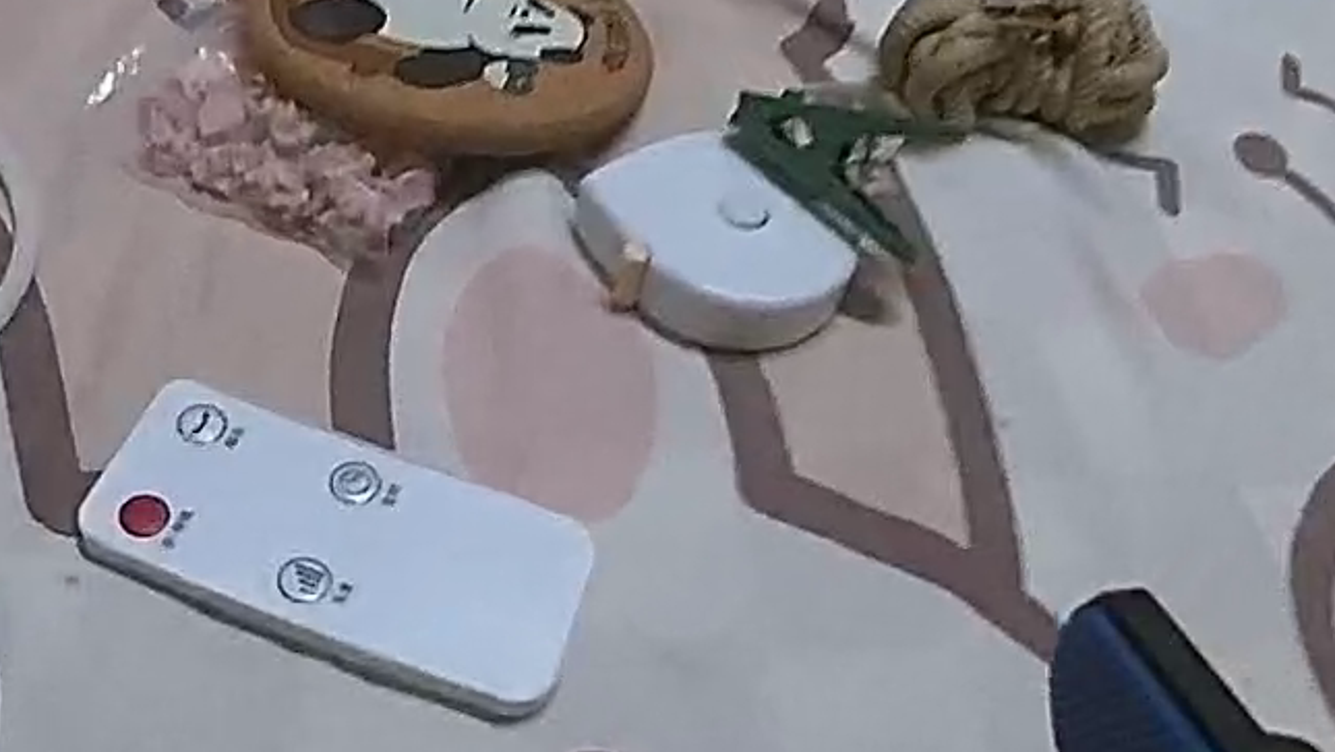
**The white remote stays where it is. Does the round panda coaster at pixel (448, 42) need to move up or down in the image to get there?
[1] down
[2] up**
1

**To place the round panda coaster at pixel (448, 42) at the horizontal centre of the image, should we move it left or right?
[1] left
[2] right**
2

